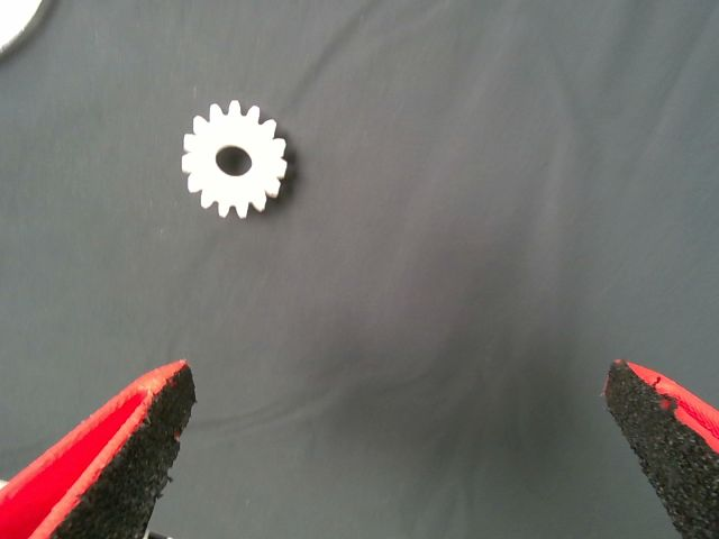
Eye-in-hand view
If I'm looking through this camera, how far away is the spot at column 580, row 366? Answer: About 0.209 metres.
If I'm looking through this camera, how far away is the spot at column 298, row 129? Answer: About 0.188 metres.
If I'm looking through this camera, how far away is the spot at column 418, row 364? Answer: About 0.209 metres.
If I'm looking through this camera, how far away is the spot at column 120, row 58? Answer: About 0.182 metres.
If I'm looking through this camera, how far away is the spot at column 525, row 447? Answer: About 0.217 metres.
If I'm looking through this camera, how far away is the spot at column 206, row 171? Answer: About 0.167 metres.
